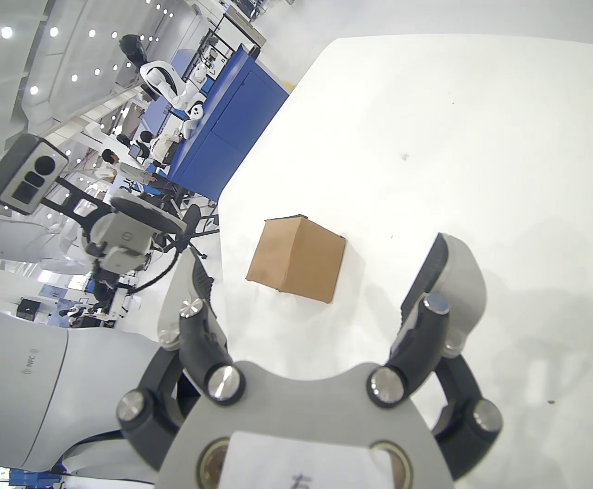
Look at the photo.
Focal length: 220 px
- Does a 5 cm opening suffice to grasp the small brown carton across its width? Format: JSON
- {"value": false}
